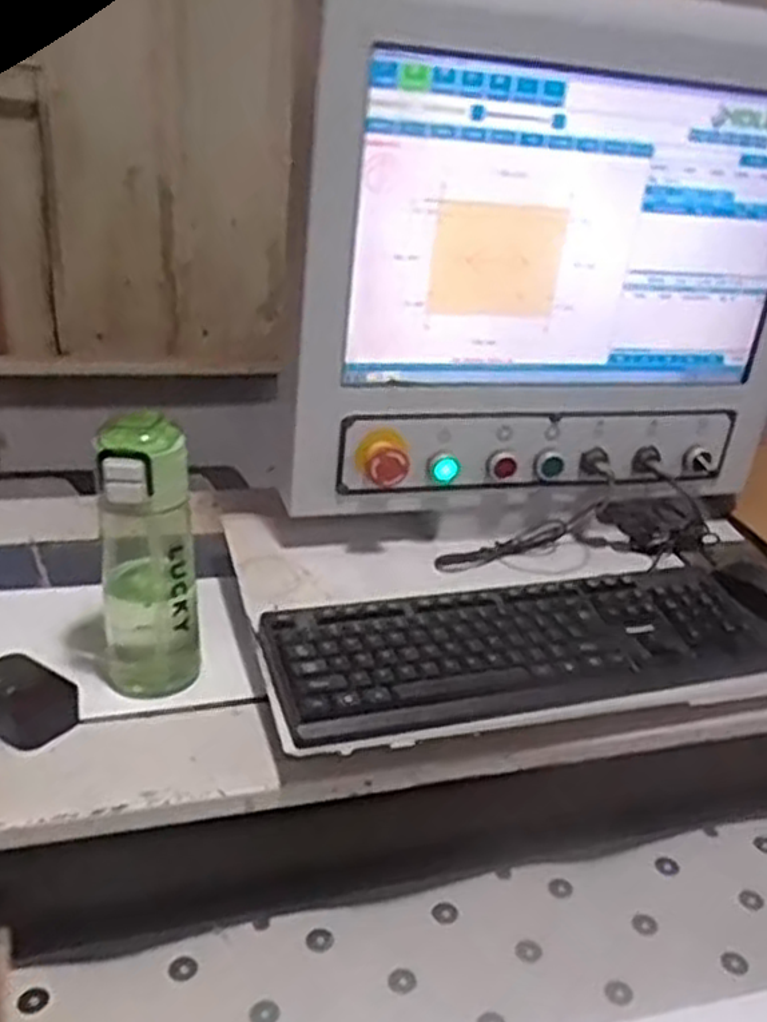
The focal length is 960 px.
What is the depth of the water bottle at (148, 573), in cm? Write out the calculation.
Edge pixels: (137, 412), (153, 699)
Physical span ≈ 22.3 cm
Span in pixels = sqrt((153 - 137)^2 + (699 - 412)^2) = 287 px
Distance from the camera = focal length * physical span / span in pixels = 960 * 22.3 / 287 = 74.6 cm
